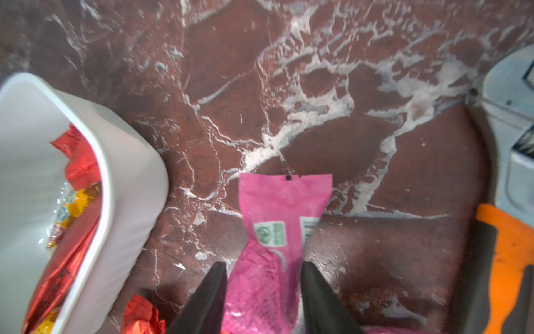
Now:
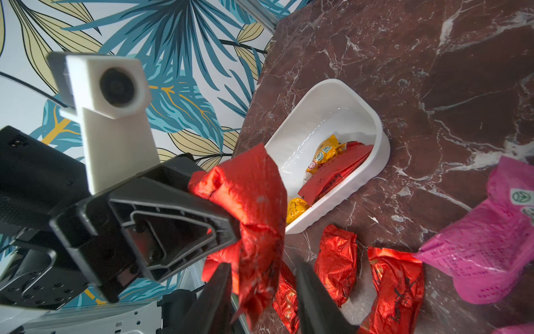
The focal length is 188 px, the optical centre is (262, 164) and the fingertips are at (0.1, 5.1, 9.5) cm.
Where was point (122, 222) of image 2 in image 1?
out of view
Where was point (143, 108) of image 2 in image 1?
out of view
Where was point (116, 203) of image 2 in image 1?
out of view
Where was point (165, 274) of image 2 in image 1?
out of view
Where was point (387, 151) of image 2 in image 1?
[163, 172]
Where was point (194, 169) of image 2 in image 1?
out of view
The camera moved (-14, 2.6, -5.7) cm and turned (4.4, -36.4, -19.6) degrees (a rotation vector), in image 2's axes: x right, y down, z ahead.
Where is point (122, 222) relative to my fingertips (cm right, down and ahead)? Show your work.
Same point in image 1: out of view, so can't triangulate
Depth ≈ 11.2 cm
Right of the camera ≈ -8.3 cm
Down from the camera ≈ 3.2 cm
From the fingertips = (right, down, depth) − fingertips = (-8.3, 3.2, 11.2) − (0.1, 5.1, 9.5) = (-8.4, -1.9, 1.7) cm
Between the fingers? no
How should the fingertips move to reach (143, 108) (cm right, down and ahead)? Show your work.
Same point in image 1: out of view, so can't triangulate
Depth ≈ 13.3 cm
Right of the camera ≈ -8.4 cm
Down from the camera ≈ -3.7 cm
From the fingertips = (right, down, depth) − fingertips = (-8.4, -3.7, 13.3) − (0.1, 5.1, 9.5) = (-8.5, -8.8, 3.8) cm
Between the fingers? no
